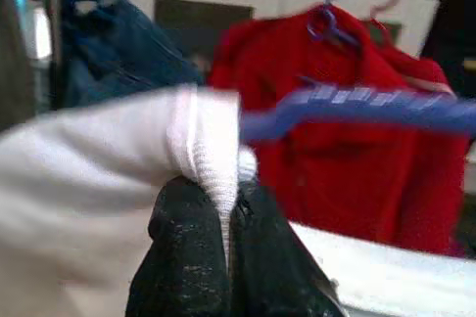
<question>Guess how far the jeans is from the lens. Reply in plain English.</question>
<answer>Depth: 487 millimeters.</answer>
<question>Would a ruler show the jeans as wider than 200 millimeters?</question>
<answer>no</answer>
